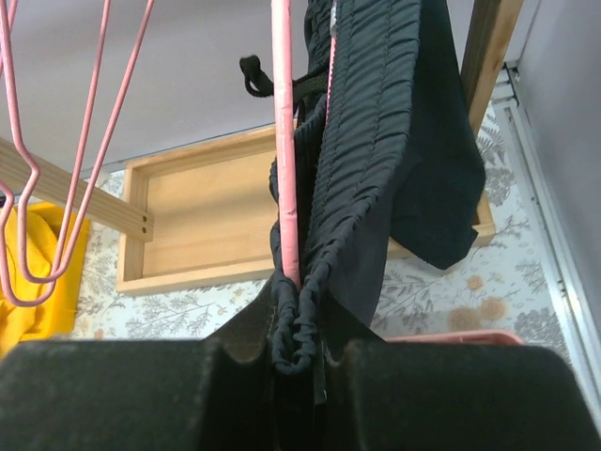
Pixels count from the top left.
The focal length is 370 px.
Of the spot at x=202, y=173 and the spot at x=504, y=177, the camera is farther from the spot at x=202, y=173.
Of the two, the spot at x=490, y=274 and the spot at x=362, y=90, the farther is the spot at x=490, y=274.
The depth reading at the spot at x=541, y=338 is eighteen inches.
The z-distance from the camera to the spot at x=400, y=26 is five inches.
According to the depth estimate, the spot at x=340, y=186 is five inches from the camera.
